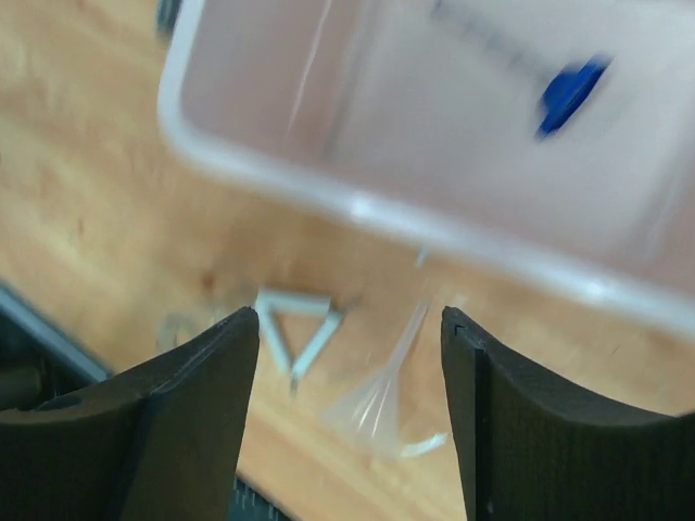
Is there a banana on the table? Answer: No, there isn't.
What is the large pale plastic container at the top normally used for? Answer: It is normally used for holding or storing things.
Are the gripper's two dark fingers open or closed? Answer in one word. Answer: Open
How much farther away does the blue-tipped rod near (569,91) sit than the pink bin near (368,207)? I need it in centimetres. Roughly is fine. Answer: 8 centimetres
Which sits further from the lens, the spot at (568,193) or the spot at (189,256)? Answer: The spot at (189,256)
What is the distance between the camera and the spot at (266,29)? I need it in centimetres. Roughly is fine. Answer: 26 centimetres
